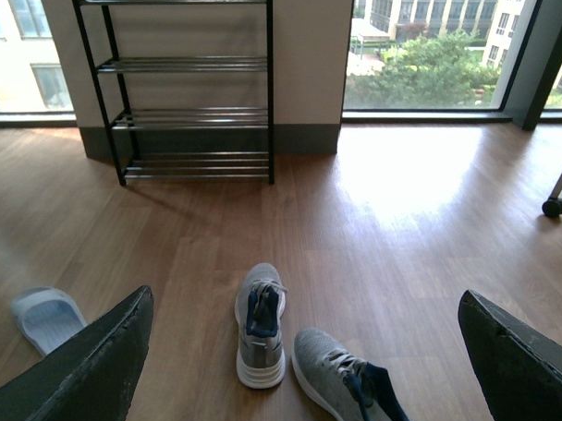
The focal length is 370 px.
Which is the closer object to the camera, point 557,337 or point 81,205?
point 557,337

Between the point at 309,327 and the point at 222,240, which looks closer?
the point at 309,327

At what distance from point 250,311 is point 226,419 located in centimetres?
17.2

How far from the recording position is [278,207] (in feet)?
3.55

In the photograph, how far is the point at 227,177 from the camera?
1.24 m

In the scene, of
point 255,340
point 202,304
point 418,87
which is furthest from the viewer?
point 418,87

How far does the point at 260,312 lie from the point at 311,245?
37.6 centimetres

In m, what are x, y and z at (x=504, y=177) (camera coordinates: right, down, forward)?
(0.764, -0.112, 1.262)

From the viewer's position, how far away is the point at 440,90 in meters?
1.76

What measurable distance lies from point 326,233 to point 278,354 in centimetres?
43.4

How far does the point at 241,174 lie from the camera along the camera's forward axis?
4.138 ft

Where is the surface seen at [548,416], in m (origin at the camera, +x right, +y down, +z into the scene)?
(0.052, 0.040, 0.071)

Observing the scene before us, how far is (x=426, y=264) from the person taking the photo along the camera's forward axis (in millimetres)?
875

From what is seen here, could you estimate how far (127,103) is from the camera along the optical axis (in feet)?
4.13

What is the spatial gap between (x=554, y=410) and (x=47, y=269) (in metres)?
0.98

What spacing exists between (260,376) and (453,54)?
5.471 feet

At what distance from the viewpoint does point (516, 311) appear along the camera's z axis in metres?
0.76

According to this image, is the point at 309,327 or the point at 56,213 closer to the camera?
the point at 309,327

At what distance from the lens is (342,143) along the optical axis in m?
1.50

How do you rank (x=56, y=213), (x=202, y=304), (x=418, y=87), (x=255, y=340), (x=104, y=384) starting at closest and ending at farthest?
(x=104, y=384)
(x=255, y=340)
(x=202, y=304)
(x=56, y=213)
(x=418, y=87)

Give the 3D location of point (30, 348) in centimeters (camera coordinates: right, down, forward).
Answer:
(-46.2, 25.6, 66.4)

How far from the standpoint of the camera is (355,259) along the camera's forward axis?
2.910 ft

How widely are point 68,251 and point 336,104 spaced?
3.142 ft
